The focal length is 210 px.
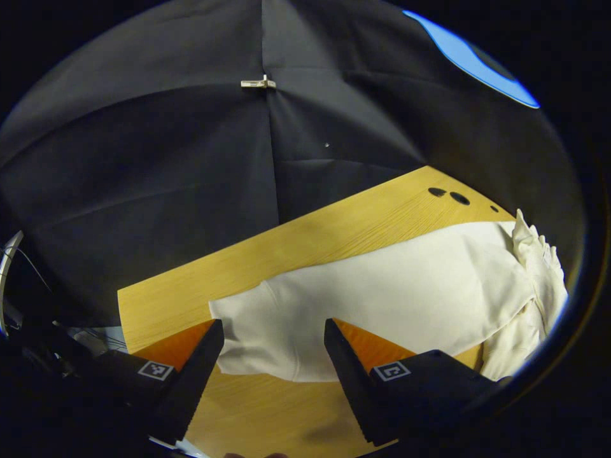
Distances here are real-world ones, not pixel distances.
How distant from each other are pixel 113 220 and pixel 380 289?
69.2 centimetres

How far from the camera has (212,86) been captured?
366 millimetres

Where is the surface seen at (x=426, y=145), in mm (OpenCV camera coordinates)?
(336, -252, 441)

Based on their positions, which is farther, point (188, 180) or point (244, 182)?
point (244, 182)

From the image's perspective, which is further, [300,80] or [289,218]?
[289,218]

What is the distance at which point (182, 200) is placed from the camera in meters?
0.493

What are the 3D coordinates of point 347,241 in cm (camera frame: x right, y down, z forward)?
(5.1, 1.7, 24.6)

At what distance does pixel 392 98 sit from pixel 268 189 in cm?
47.3

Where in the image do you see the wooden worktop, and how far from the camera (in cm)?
[251, 261], 21.2 cm

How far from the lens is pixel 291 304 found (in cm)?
17.1

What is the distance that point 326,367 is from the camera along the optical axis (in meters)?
0.128

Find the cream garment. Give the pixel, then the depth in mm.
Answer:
[391, 305], 173 mm

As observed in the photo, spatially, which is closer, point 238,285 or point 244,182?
point 238,285

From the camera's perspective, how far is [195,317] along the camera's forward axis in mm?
152

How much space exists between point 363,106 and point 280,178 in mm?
347

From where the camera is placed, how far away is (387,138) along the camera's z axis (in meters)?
0.492

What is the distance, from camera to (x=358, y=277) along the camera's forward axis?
7.82 inches

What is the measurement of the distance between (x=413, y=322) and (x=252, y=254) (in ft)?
0.623

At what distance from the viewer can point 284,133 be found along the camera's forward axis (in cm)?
51.8
